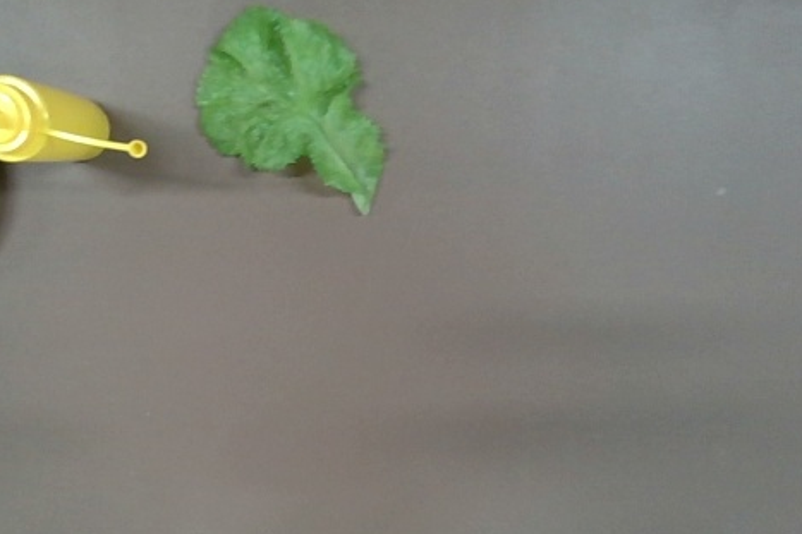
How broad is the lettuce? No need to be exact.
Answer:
14 cm.
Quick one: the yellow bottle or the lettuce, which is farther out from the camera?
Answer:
The lettuce.
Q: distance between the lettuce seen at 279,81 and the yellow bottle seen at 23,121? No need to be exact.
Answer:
20 cm.
